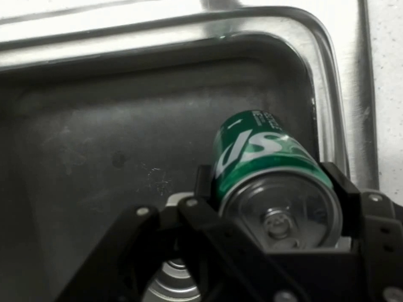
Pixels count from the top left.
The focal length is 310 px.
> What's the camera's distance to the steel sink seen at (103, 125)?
40.8 centimeters
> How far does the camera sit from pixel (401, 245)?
9.0 centimeters
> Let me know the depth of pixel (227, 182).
13.5 centimeters
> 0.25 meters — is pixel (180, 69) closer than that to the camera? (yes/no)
no
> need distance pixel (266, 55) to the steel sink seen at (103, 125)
22.3 centimeters
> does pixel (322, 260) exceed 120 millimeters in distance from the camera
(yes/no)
no
